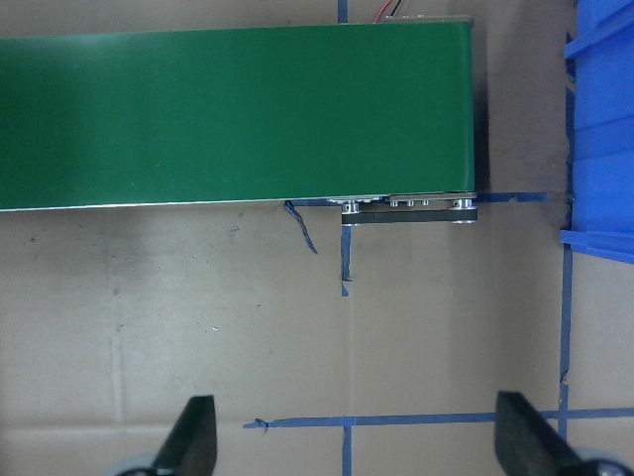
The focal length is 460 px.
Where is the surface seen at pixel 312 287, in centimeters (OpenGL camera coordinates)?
(-0.7, -5.2, -49.3)

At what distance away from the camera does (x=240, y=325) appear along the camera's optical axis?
495 mm

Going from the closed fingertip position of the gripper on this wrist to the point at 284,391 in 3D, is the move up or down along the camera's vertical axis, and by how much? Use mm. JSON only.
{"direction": "down", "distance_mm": 109}

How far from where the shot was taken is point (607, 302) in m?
0.498

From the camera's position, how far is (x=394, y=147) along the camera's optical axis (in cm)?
41.3

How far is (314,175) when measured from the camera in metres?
0.413

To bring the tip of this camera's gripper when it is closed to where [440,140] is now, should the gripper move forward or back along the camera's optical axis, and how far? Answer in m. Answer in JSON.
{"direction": "forward", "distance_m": 0.253}

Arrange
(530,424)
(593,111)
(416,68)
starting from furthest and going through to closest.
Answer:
(593,111) > (416,68) > (530,424)

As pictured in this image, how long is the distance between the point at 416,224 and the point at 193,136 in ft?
0.792

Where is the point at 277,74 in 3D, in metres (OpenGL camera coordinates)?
(-0.036, 0.144, -0.408)

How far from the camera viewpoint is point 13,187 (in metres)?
0.411

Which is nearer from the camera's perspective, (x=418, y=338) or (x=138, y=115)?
(x=138, y=115)

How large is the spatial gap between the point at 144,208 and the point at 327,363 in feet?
0.837

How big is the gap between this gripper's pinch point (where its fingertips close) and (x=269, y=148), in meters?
0.293

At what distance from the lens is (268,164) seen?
0.413 m

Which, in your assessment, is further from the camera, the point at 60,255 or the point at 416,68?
the point at 60,255

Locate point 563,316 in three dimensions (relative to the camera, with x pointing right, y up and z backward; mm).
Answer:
(264, -85, -499)

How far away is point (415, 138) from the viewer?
413mm

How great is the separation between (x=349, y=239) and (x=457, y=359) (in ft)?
0.577

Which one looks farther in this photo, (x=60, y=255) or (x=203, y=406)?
(x=60, y=255)

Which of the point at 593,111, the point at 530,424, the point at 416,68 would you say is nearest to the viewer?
the point at 530,424

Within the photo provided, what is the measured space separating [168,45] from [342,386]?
37.8cm

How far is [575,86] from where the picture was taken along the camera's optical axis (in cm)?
47.7

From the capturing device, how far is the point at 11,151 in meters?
0.411

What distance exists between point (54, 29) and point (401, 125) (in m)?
0.368

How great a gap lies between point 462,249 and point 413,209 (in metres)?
0.100

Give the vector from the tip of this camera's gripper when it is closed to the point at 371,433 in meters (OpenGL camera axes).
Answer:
(0.046, -0.157, -0.345)
